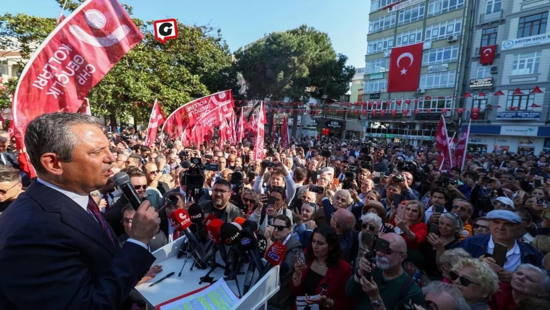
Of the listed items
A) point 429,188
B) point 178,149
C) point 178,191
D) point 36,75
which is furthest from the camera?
point 178,149

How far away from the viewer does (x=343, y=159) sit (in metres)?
10.6

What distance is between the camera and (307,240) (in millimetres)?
3785

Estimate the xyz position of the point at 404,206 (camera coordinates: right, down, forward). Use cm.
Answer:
(177, 71, 409)

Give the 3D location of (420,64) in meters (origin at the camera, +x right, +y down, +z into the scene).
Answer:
(16.77, -10.40, 34.41)

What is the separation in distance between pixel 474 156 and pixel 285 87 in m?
16.5

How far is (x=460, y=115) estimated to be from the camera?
3138cm

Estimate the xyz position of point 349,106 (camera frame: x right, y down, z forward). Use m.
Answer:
(10.19, -6.64, 41.12)

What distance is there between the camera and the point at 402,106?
36094mm

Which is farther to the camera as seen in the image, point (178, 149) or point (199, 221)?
point (178, 149)

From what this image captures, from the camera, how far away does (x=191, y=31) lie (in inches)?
792

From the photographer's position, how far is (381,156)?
9727 millimetres

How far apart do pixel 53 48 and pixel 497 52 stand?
35851mm

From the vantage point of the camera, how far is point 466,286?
2373mm

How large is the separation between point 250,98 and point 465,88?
73.5 feet

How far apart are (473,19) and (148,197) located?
37.2m

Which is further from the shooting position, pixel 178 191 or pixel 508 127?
pixel 508 127

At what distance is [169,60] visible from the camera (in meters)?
19.0

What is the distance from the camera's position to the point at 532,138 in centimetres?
2717

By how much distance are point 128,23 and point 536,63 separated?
33.9 meters

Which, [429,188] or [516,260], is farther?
[429,188]

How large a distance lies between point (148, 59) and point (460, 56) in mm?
30885

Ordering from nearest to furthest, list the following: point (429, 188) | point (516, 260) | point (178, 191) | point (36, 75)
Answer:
point (516, 260) < point (36, 75) < point (178, 191) < point (429, 188)
